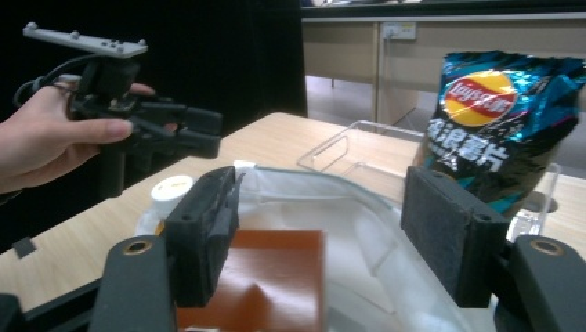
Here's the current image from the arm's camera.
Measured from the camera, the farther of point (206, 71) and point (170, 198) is point (206, 71).
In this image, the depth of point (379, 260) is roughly 25.1 centimeters.
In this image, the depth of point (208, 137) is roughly 28.9 centimeters.
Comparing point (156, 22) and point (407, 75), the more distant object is point (407, 75).
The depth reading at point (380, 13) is 110.4 centimeters.
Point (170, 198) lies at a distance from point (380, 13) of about 115.2 centimeters.
